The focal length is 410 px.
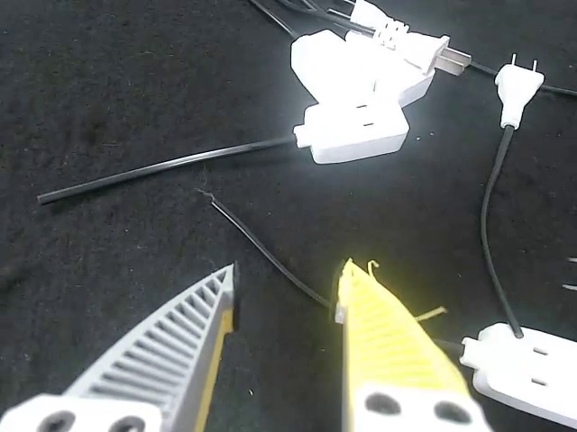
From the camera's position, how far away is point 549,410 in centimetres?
15.4

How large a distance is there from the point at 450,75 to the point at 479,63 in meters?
0.02

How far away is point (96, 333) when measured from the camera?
17.7cm

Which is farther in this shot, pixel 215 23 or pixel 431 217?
pixel 215 23

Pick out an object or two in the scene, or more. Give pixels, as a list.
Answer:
- thin black cable [272, 259]

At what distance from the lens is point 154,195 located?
0.21 meters

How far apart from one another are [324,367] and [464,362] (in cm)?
5.8

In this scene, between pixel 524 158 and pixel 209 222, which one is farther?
pixel 524 158

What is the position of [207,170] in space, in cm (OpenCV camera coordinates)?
(-3.7, -2.1, 21.6)

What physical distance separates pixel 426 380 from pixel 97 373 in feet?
0.22

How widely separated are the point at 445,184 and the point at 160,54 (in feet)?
0.60

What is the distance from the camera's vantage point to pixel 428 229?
20.4 cm

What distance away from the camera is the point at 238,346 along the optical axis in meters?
0.18

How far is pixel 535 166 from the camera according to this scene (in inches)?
8.76

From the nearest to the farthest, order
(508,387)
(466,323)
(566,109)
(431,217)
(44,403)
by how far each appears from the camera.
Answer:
(44,403)
(508,387)
(466,323)
(431,217)
(566,109)

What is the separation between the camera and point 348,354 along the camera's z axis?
9.3cm

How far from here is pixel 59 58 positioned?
0.820 ft

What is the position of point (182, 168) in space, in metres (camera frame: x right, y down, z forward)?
(-0.050, -0.022, 0.216)
